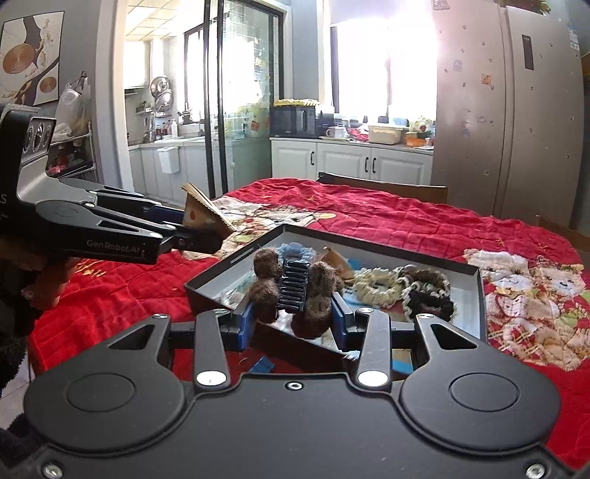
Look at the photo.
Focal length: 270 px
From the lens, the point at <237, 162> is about two hundred twenty-four centimetres away.
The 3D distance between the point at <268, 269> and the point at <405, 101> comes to two hundred thirty-two centimetres.
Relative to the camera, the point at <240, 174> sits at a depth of two hundred thirty centimetres.
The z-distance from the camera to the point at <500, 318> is twenty-seven centimetres.
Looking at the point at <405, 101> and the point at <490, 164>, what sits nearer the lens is the point at <490, 164>.
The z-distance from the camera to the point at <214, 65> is one hundred seventy-two centimetres.
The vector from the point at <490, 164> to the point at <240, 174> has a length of one hundred eighty-nine centimetres.
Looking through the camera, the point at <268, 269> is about fourteen centimetres away.
